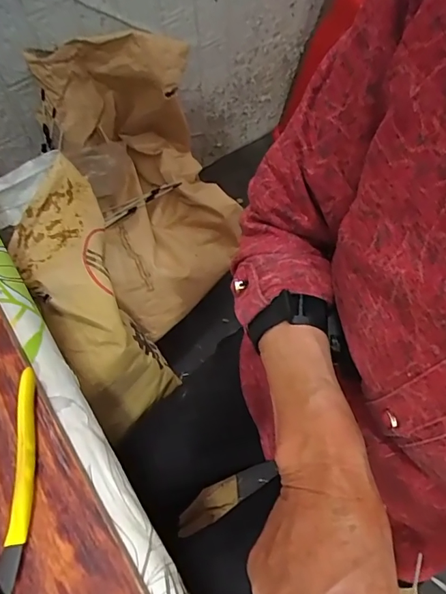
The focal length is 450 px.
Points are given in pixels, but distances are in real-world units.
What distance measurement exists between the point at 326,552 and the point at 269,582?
38mm

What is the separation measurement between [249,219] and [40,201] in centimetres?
31.6

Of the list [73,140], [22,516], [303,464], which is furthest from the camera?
[73,140]

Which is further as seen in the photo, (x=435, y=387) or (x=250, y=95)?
(x=250, y=95)

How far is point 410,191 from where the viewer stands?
21.4cm

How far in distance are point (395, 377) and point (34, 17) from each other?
32.76 inches

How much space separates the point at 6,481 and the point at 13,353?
0.305ft

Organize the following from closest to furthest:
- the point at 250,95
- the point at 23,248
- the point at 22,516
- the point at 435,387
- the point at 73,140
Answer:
the point at 435,387 < the point at 22,516 < the point at 23,248 < the point at 73,140 < the point at 250,95

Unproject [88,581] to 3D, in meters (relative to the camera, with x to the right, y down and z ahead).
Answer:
(-0.088, 0.188, 0.296)

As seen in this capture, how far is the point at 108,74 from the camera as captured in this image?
836mm

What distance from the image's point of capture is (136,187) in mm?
968

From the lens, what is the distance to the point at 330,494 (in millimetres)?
256

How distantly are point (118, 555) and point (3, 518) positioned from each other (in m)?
0.085

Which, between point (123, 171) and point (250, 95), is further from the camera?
point (250, 95)

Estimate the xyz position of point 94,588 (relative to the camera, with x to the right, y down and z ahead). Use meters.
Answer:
(-0.084, 0.192, 0.295)

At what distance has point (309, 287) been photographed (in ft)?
1.087

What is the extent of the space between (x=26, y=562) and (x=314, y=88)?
373 mm

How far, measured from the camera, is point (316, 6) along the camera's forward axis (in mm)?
1158

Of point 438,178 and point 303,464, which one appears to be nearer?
point 438,178

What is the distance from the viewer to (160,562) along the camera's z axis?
0.320m

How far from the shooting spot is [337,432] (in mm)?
272

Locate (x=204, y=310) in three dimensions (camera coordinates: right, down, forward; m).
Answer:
(-0.046, 0.035, 1.135)

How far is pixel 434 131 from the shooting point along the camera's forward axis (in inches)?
7.76
